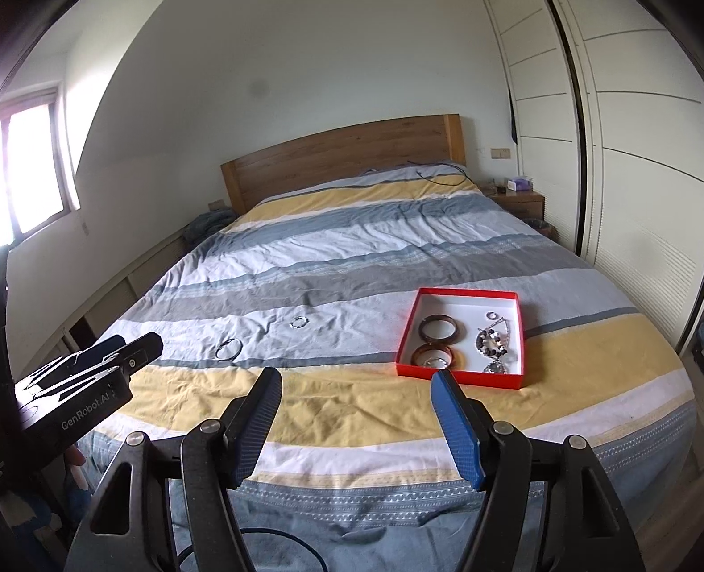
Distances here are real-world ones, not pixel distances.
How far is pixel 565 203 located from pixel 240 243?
1.947 meters

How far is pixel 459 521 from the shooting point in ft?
0.675

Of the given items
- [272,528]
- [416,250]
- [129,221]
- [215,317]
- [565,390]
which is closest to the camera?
[272,528]

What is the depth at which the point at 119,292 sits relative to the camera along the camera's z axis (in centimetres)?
133.8

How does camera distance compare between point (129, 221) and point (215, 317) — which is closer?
point (215, 317)

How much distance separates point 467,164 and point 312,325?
6.215 ft

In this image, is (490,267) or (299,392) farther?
(490,267)

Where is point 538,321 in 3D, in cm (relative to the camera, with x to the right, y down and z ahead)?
(35.5, 6.3, 43.5)

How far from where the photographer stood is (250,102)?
171.3 cm

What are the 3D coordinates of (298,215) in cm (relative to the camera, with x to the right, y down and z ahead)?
(-31.3, -41.1, 155.2)

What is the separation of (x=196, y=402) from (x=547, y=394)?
23.95 inches

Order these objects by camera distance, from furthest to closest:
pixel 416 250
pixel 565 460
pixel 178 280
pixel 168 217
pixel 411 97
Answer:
pixel 168 217, pixel 411 97, pixel 178 280, pixel 416 250, pixel 565 460

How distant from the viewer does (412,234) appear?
947 mm

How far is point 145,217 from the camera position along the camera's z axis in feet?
5.191

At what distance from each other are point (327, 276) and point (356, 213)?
0.665 metres

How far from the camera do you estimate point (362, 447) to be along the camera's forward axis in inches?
12.64

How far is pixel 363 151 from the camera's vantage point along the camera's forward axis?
1826 mm

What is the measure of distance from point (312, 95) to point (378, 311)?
1.881 m

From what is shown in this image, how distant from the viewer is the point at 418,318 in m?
0.528

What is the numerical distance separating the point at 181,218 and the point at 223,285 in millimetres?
1611

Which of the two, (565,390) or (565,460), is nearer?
(565,460)

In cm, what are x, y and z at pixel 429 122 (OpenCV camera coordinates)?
(54.7, -118.6, 167.6)

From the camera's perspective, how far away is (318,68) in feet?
5.173
